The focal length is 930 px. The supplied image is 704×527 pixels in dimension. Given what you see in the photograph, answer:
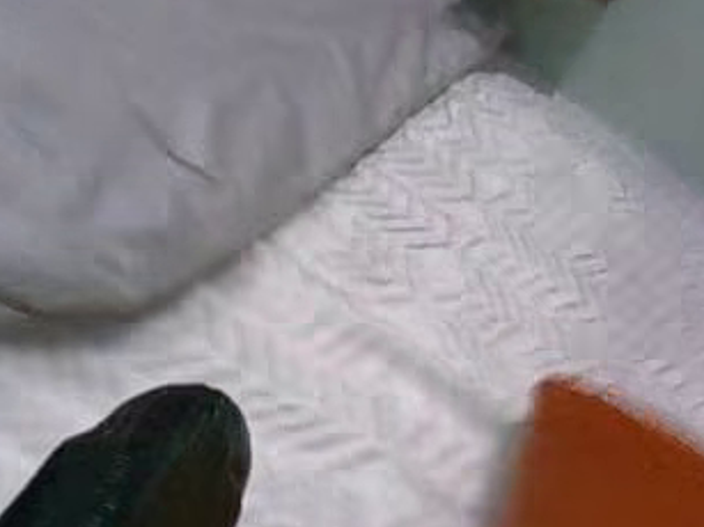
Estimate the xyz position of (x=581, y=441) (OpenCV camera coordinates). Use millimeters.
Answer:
(106, 83, 418)

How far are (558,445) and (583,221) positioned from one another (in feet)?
1.159

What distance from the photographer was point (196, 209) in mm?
468

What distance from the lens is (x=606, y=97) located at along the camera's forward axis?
876mm

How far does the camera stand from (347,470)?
42.9cm

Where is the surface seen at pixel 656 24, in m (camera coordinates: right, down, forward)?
(0.277, -0.217, 0.839)

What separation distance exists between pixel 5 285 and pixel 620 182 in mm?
584

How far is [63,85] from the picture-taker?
0.490 meters

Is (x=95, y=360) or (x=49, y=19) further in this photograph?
(x=49, y=19)

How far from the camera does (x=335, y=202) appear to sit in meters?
0.581

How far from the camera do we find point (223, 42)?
0.597 meters

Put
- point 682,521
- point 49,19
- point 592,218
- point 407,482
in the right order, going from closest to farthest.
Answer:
point 682,521 < point 407,482 < point 49,19 < point 592,218

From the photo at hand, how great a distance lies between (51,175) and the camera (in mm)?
436

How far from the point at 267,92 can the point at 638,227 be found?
0.363 metres

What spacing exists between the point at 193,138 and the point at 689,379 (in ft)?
1.275

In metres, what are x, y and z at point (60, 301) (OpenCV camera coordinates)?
(-0.116, 0.016, 0.386)

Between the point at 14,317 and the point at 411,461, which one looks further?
the point at 411,461

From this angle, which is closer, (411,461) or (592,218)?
(411,461)

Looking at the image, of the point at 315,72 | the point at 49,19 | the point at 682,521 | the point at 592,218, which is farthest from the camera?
the point at 592,218

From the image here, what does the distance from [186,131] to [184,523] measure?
44.4 centimetres

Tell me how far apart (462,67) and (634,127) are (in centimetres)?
20.8

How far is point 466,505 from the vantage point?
0.450 metres

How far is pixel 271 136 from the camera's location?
1.813ft
